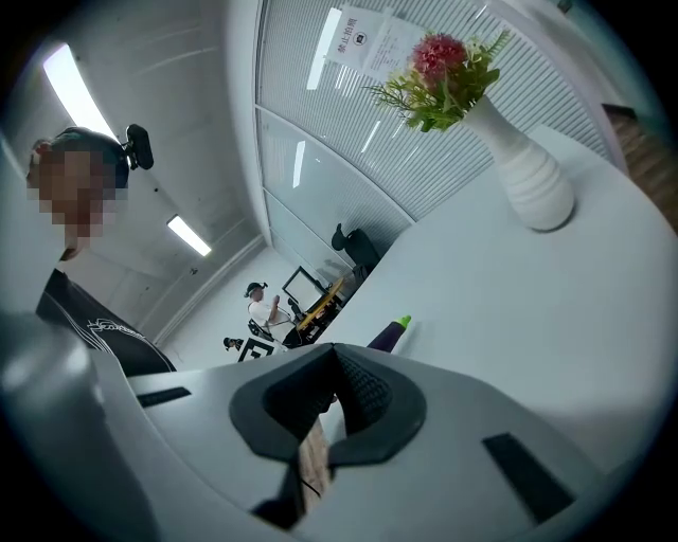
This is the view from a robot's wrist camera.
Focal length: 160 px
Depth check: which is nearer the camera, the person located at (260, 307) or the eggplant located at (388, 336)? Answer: That's the eggplant.
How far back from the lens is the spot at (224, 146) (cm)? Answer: Close to 186.5 cm.
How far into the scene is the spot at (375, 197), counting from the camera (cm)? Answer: The spot at (375, 197) sits about 107.5 cm away.
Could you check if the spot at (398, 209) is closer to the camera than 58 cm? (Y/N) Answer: N
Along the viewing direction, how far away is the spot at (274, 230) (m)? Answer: Estimated at 3.067 m.
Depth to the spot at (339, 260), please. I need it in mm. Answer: It's about 2174 mm away.
